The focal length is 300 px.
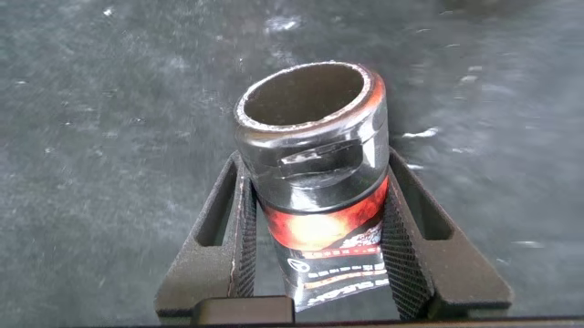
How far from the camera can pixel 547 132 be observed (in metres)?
0.18

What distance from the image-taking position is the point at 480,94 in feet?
0.54

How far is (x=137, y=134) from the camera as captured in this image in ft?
0.48

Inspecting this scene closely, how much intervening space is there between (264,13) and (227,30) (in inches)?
0.72

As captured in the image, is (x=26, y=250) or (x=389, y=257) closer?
(x=389, y=257)

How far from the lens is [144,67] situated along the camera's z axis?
13.5cm

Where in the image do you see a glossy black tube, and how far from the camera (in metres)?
[315, 164], 0.082 metres

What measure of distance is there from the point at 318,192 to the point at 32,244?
6.74 inches

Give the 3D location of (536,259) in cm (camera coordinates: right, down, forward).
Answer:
(19.6, 7.6, 22.9)

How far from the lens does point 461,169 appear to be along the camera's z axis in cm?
18.3

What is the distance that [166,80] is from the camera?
138 millimetres

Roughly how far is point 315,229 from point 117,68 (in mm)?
114

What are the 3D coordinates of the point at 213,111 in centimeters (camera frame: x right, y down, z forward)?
(-3.7, -2.6, 14.7)

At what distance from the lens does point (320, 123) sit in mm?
78

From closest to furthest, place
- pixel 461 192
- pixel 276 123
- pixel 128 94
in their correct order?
pixel 276 123, pixel 128 94, pixel 461 192

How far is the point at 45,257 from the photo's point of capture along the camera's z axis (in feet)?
0.54

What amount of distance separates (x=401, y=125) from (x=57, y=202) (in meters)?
0.19

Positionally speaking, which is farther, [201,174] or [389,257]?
[201,174]
